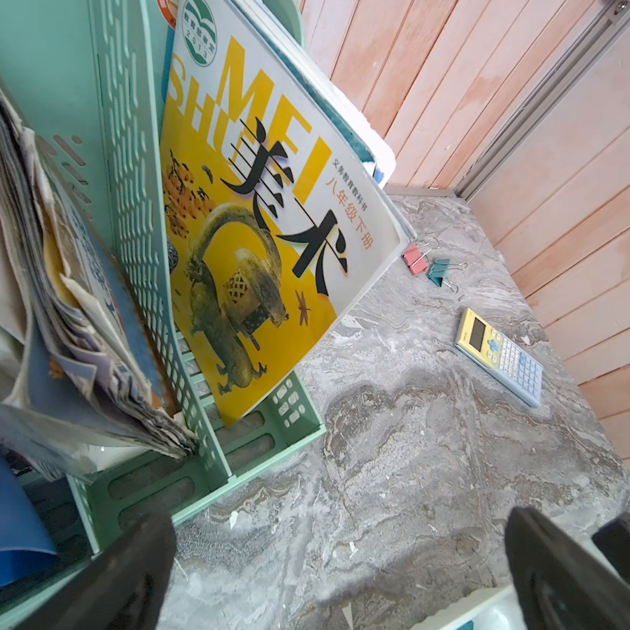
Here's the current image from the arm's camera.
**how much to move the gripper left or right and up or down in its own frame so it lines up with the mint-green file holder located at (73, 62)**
left by 165mm and up by 124mm

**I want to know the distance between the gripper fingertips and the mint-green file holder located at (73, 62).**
~288mm

